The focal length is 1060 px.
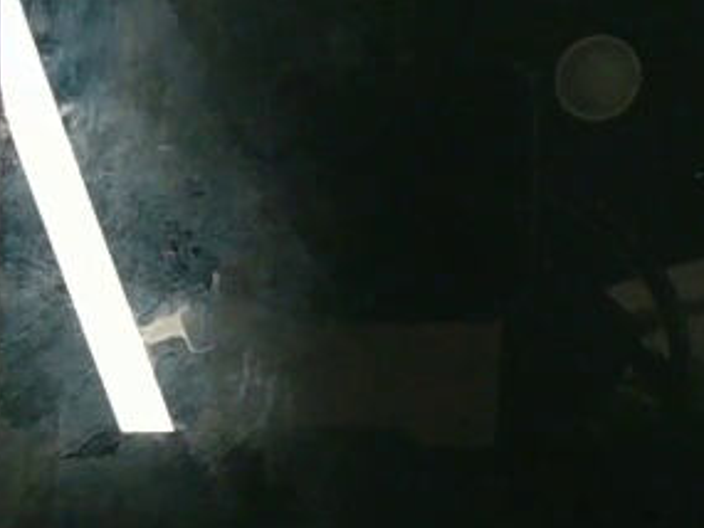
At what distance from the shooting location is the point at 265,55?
8.1cm

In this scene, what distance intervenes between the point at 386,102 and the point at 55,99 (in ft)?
0.082

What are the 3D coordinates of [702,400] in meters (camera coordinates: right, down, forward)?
(0.028, 0.011, 0.084)

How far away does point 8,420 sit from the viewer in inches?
3.23

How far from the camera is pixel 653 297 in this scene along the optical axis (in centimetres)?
8.3

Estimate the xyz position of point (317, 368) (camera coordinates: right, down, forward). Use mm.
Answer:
(-3, 8, 83)

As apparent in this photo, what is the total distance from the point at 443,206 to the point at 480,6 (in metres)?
0.015

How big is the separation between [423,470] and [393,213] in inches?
0.80

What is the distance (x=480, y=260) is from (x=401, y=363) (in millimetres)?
10

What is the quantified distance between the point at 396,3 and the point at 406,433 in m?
0.033

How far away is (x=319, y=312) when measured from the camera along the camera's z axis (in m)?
0.082

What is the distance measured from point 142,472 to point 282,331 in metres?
0.016

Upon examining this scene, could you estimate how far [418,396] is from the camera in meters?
0.083

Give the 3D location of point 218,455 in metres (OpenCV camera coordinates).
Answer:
(-0.010, 0.015, 0.083)

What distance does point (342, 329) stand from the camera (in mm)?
82

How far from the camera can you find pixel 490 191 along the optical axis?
82 mm

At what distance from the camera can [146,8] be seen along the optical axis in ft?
0.264

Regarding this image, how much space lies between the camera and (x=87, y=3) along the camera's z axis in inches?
3.16
